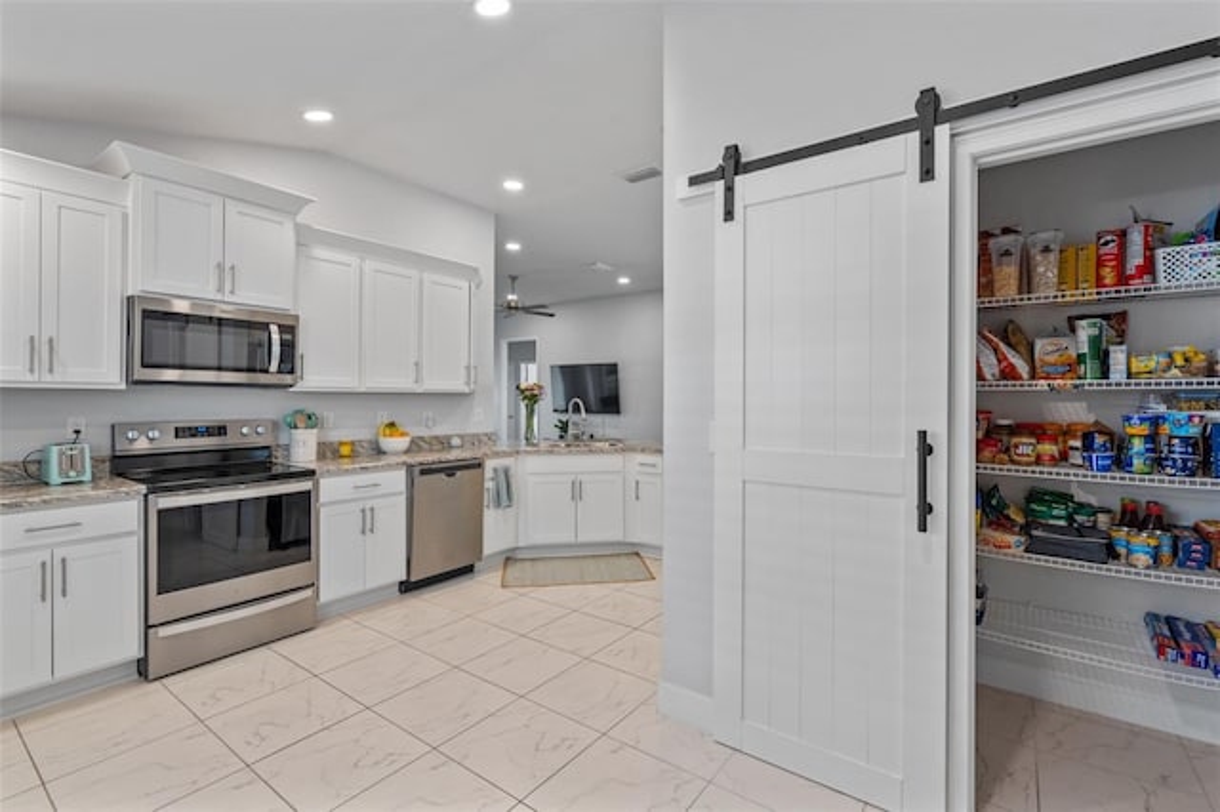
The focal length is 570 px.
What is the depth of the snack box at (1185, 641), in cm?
194.1
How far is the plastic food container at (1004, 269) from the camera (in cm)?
228.5
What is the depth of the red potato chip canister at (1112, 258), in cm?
208.8
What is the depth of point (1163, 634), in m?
2.02
